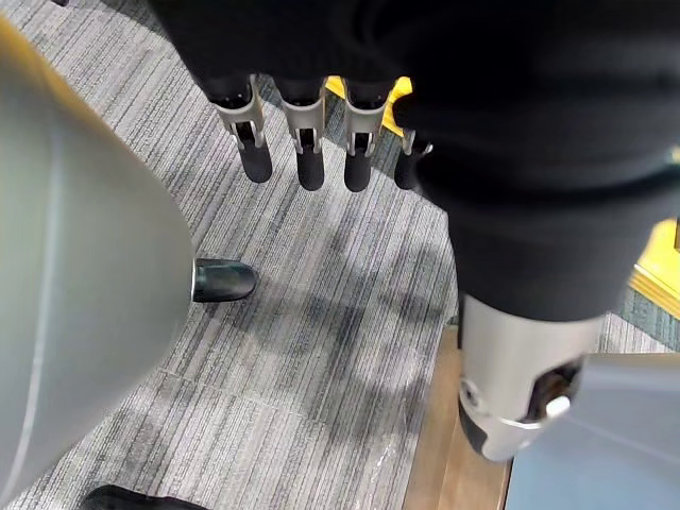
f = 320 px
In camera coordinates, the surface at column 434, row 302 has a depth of 60.3 cm.
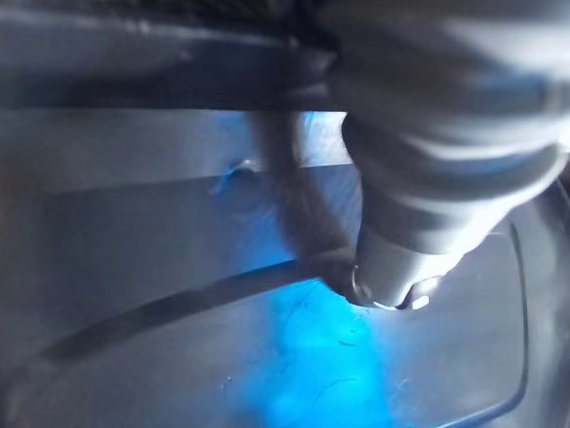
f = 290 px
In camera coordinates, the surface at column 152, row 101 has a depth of 10.5 cm.
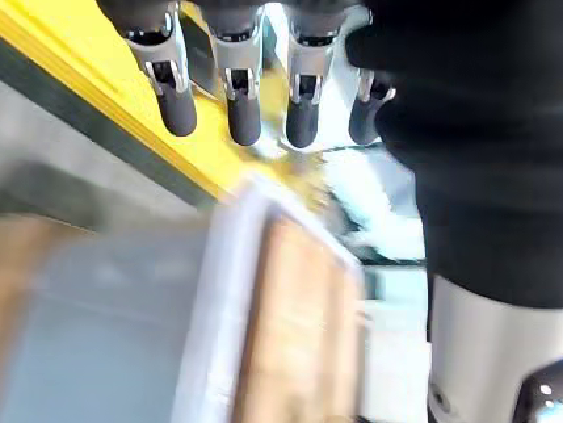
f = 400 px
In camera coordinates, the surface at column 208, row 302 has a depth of 31.7 cm.
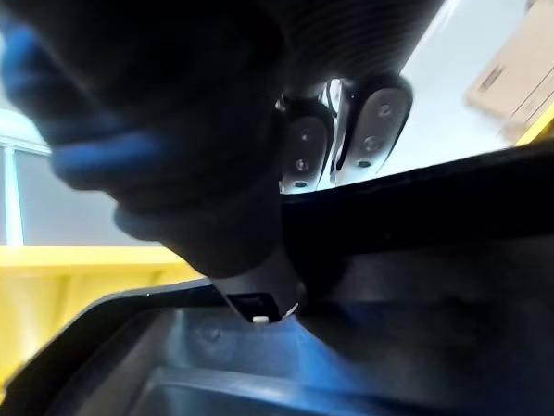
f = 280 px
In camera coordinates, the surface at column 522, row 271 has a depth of 11.4 cm.
